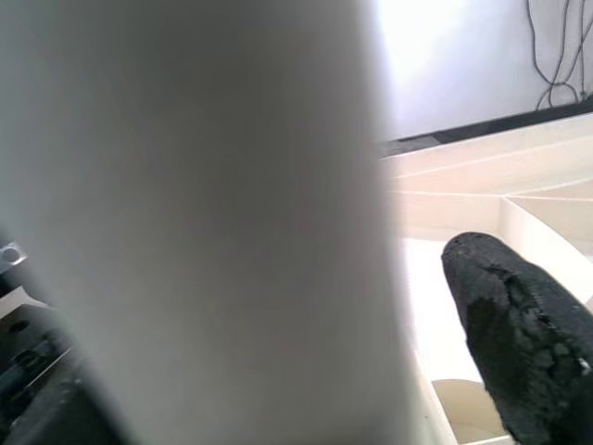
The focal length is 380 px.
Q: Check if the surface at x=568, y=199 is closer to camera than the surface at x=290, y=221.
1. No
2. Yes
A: 1.
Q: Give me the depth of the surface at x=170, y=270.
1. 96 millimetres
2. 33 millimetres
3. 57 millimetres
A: 3.
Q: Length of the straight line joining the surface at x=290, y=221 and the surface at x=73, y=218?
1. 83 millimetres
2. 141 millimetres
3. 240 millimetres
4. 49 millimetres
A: 4.
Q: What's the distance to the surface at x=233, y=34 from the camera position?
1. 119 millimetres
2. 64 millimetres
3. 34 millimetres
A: 2.
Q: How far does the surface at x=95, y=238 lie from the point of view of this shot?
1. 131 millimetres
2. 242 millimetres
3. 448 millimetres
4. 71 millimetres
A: 4.
